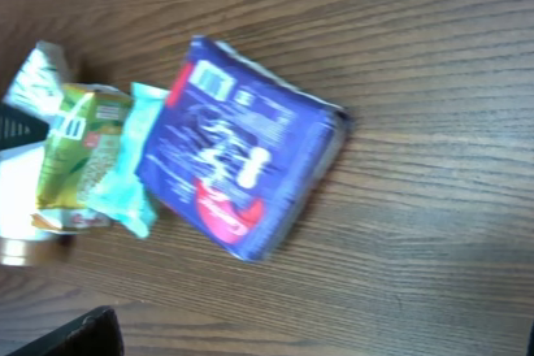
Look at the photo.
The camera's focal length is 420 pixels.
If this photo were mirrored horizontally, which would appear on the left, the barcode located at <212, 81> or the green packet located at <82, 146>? the barcode
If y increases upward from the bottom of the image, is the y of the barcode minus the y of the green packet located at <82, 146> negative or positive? positive
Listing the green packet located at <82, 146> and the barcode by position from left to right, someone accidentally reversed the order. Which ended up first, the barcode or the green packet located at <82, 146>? the barcode
